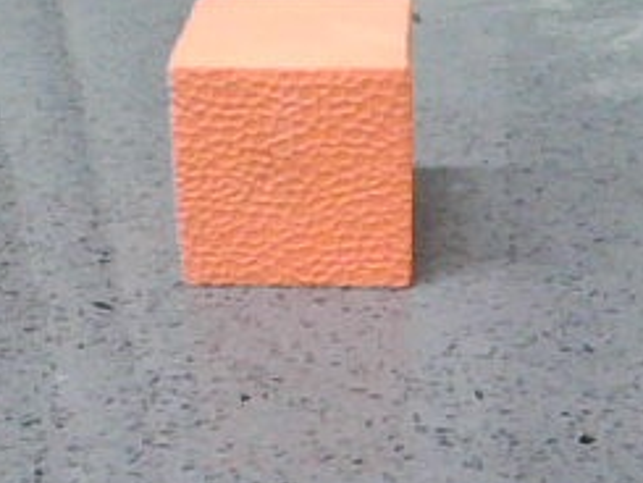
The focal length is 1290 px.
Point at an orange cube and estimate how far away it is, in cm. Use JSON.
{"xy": [297, 143], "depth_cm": 31.5}
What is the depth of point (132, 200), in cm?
38.6
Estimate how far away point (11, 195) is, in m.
0.392
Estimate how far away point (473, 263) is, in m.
0.345
